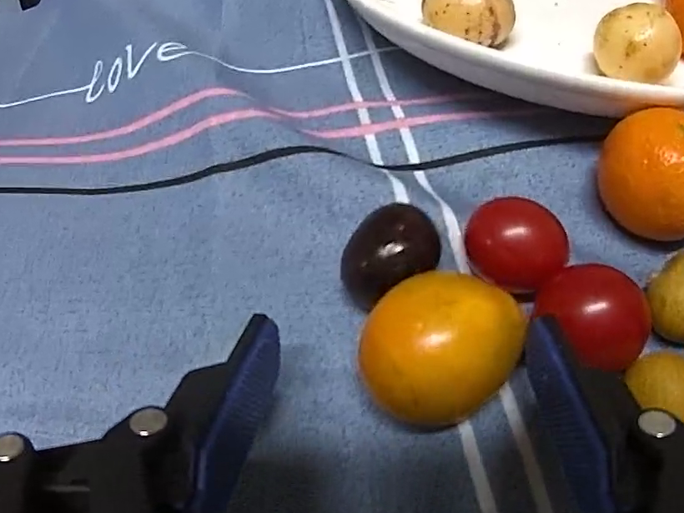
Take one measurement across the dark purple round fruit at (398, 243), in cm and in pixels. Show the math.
True span ~ 2.9 cm
Edge pixels: (341, 278), (432, 223)
Span in the image = sqrt((432 - 341)**2 + (278 - 223)**2) = 106 px
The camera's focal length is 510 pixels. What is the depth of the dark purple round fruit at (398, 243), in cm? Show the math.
Distance from the camera = focal length * true span / span in the image = 510 * 2.9 / 106 = 14.0 cm
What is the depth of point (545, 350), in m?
0.098
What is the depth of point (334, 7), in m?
0.254
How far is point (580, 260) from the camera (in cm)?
15.6
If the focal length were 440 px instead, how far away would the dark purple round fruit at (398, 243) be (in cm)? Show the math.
Distance from the camera = focal length * true span / span in the image = 440 * 2.9 / 106 = 12.0 cm
